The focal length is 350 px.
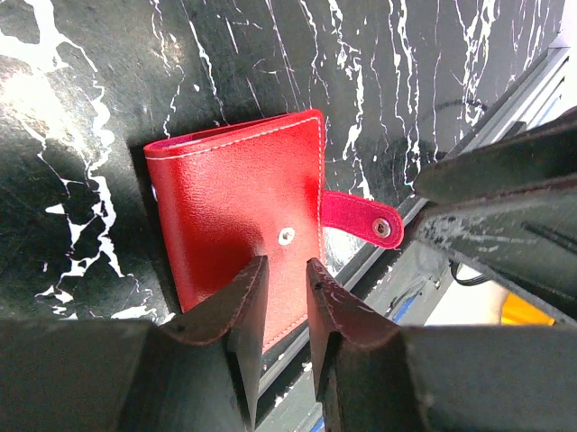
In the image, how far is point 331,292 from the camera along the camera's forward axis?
0.10 metres

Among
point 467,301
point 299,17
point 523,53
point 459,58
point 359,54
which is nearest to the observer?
point 299,17

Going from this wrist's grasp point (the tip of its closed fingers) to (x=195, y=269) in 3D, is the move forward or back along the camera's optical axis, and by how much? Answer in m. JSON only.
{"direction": "back", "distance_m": 0.020}

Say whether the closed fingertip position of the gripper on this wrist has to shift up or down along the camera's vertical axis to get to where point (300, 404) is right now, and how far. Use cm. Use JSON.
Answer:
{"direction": "down", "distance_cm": 10.5}

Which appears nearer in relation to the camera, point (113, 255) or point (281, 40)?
point (113, 255)

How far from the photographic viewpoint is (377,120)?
21.3cm

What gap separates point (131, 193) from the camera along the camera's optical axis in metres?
0.12

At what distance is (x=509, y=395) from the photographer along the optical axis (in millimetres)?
30

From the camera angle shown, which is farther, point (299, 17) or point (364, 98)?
point (364, 98)

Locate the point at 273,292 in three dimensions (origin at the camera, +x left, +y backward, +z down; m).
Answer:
(0.008, -0.164, 0.034)

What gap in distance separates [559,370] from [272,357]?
0.20 meters

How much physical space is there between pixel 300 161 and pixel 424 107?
0.15m

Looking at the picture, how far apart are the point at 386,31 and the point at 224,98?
117 millimetres

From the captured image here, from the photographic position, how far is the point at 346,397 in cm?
6.0

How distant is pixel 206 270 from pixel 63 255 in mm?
47

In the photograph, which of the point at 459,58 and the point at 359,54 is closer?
the point at 359,54

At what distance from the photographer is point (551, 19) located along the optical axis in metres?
0.41

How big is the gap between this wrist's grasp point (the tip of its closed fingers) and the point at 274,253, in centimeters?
1.0

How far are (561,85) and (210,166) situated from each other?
0.57m

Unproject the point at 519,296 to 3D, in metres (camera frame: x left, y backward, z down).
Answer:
(-0.083, -0.125, 0.028)

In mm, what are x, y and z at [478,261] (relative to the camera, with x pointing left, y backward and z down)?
(-69, -127, 15)

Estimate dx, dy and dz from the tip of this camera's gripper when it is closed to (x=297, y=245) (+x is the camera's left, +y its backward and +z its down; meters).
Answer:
(-0.005, -0.016, -0.007)

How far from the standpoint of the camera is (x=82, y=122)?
10.4cm

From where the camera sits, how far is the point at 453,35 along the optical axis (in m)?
0.26

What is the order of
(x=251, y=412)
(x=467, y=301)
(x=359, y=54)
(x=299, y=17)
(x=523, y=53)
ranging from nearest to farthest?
(x=251, y=412) → (x=299, y=17) → (x=359, y=54) → (x=523, y=53) → (x=467, y=301)

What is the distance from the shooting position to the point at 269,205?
0.14m
